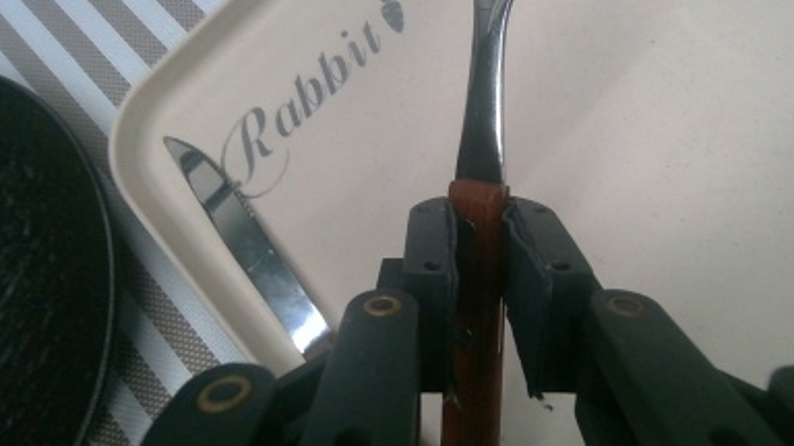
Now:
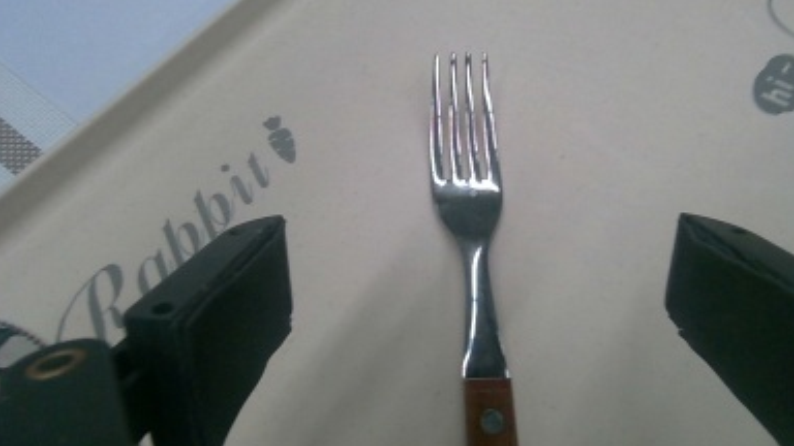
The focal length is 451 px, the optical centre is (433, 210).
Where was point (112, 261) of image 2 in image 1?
[257, 105]
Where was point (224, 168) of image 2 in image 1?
[343, 34]
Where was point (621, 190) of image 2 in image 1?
[707, 79]
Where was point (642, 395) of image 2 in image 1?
[685, 262]
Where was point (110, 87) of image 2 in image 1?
out of view
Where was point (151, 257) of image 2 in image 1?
[286, 104]
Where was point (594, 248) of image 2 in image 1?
[667, 131]
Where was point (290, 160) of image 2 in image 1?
[398, 30]
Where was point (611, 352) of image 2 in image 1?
[663, 223]
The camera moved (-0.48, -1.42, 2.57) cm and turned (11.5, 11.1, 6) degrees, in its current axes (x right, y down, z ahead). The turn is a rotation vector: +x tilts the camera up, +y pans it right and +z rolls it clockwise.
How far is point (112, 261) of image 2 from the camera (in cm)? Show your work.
Match in image 1: (257, 105)
Lens distortion: small
With the camera's turn undone = (257, 105) rotated by (-11.5, -11.1, -6) degrees = (146, 217)
Disparity in y = 217 − 261 = -44 px
Pixels from centre = 217 − 210 = 7 px
Depth = (focal length × move down − pixels from centre × move ahead) / disparity = (451 × (-1.42) − 7 × 2.57) / (-44) = (-640.42 − 17.99) / (-44) = -658.41 / (-44) = 15.0 cm
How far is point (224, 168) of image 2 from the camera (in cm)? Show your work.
Match in image 1: (343, 34)
Lens distortion: small
With the camera's turn undone = (343, 34) rotated by (-11.5, -11.1, -6) degrees = (241, 139)
Disparity in y = 139 − 168 = -29 px
Pixels from centre = 139 − 210 = -71 px
Depth = (focal length × move down − pixels from centre × move ahead) / disparity = (451 × (-1.42) − (-71) × 2.57) / (-29) = (-640.42 − (-182.47)) / (-29) = -457.95 / (-29) = 15.8 cm
